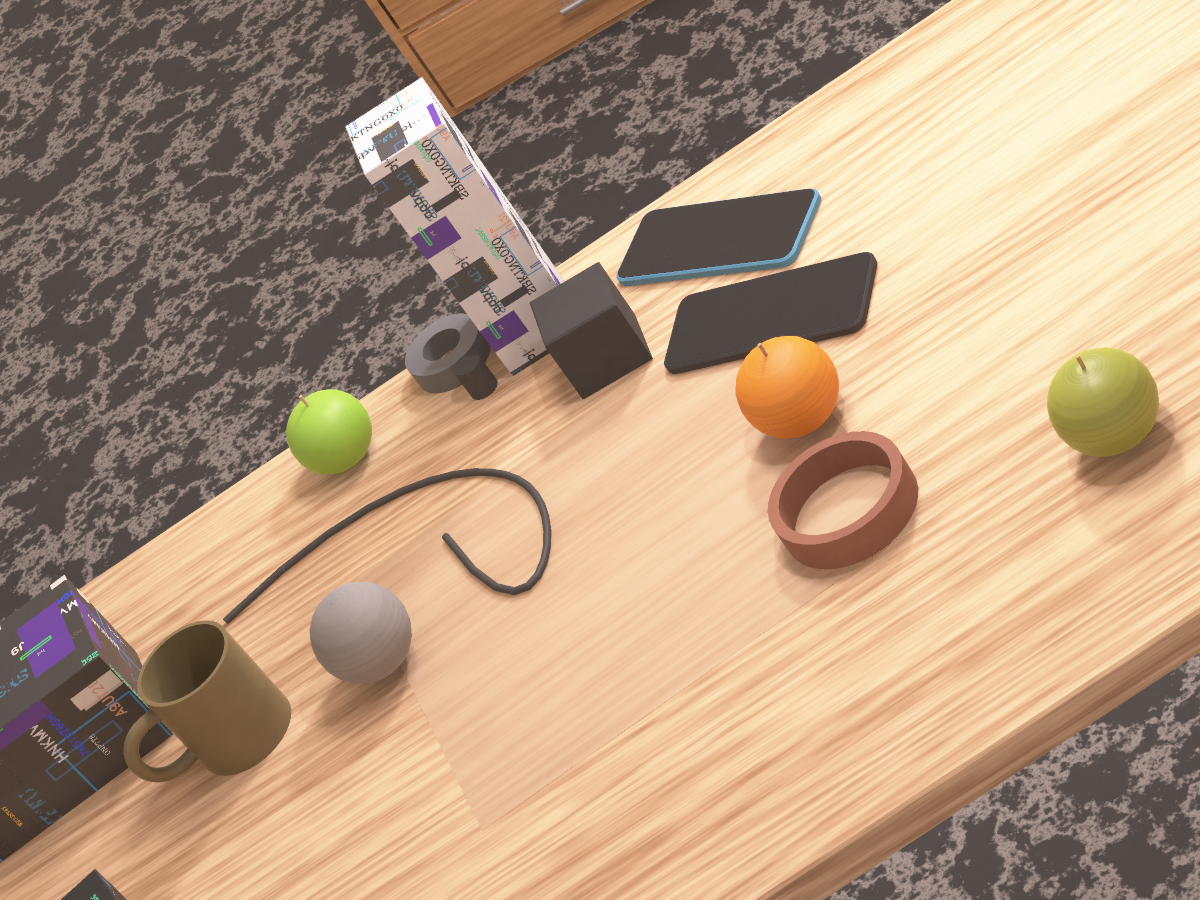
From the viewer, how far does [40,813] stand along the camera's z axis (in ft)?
6.423

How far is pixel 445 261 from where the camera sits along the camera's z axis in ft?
6.524

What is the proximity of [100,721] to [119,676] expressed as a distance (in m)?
0.035

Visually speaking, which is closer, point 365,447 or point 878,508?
point 878,508

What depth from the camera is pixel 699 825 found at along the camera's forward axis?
166.6 centimetres

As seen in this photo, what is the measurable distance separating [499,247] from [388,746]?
367 millimetres

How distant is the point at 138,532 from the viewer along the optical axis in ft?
12.087

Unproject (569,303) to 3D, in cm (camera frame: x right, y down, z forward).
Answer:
(-2.1, -10.1, 198.1)

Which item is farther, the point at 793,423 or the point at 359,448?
the point at 359,448

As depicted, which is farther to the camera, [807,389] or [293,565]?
[293,565]

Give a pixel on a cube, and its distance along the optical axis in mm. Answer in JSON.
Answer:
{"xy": [590, 330], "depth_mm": 1963}

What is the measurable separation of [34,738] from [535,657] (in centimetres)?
35.4

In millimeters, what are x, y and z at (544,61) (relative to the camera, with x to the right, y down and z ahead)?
(-77, -536, 3973)

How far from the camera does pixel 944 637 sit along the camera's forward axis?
1671 mm

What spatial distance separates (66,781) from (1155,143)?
0.843 metres

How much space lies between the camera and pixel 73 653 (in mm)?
1930

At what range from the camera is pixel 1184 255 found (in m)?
1.793

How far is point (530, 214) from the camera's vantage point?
3.737 metres
